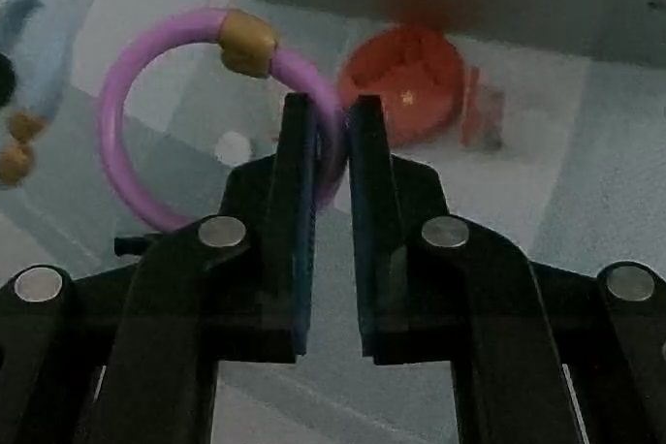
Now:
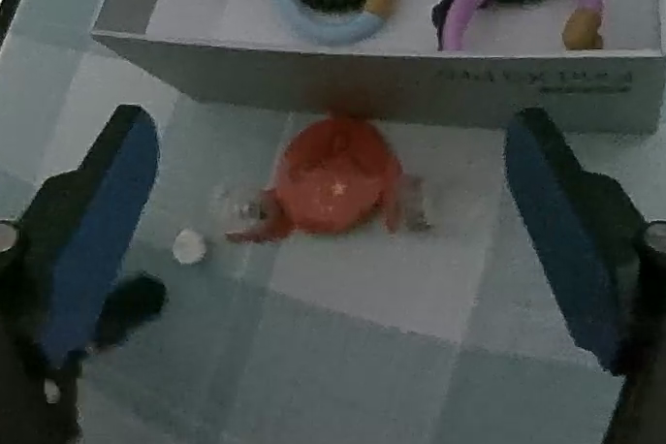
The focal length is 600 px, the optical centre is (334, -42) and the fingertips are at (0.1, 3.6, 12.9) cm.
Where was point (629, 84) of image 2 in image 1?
out of view
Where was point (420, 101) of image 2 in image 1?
[508, 12]
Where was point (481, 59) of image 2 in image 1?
out of view
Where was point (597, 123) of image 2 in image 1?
out of view
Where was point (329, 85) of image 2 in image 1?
out of view
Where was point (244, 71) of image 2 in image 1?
out of view
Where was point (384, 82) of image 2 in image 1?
out of view
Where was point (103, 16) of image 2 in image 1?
out of view
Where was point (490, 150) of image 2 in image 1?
[570, 76]
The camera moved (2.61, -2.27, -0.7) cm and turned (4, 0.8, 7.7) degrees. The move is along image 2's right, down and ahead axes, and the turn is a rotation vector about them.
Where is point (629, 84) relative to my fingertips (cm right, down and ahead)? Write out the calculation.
Match in image 1: out of view, so can't triangulate
Depth by eye ≈ 12.7 cm
Right of the camera ≈ 7.0 cm
Down from the camera ≈ 3.0 cm
Offset = (right, down, depth) − fingertips = (7.0, 3.0, 12.7) − (0.1, 3.6, 12.9) = (6.9, -0.6, -0.2) cm
If I closed now, would that point be between the fingertips? no
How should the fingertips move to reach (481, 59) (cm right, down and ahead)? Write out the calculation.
Match in image 1: out of view, so can't triangulate
Depth by eye ≈ 13.2 cm
Right of the camera = (x − centre x) × depth / focal length = (481 − 334) × 13.2 / 600 = 3.2 cm
Down from the camera = (y − centre y) × depth / focal length = (59 − (-42)) × 13.2 / 600 = 2.2 cm
Offset = (right, down, depth) − fingertips = (3.2, 2.2, 13.2) − (0.1, 3.6, 12.9) = (3.1, -1.4, 0.3) cm
If I closed now, would that point be between the fingertips? maybe
